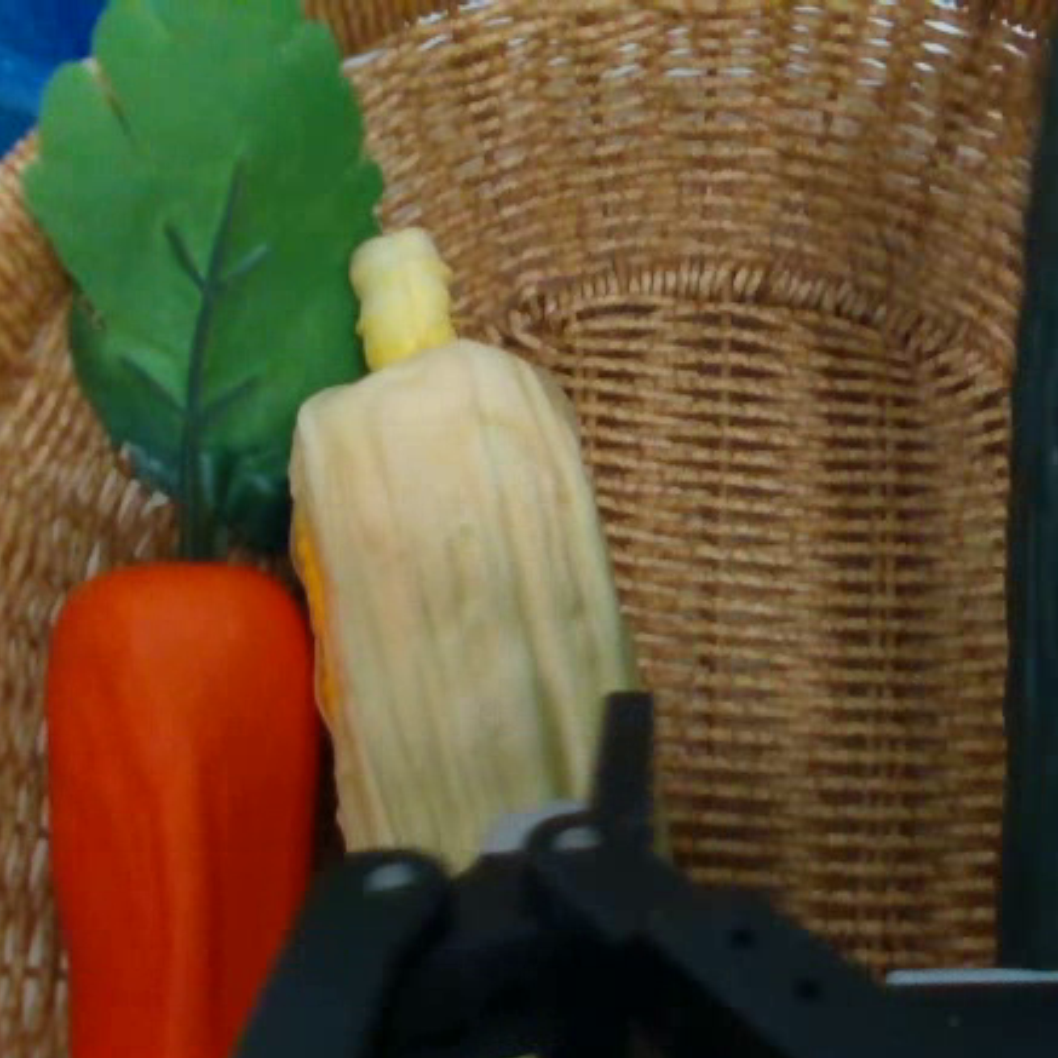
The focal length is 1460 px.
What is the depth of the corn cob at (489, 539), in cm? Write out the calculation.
Physical span ≈ 5.0 cm
Edges: (301, 572), (597, 521)
Span in the image = √((597 − 301)² + (572 − 521)²) = 300 px
Distance = focal length × physical span ÷ span in the image = 1460 × 5.0 ÷ 300 = 24.3 cm
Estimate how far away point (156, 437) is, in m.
0.256
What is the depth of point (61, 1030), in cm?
24.9
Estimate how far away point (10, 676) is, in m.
0.250
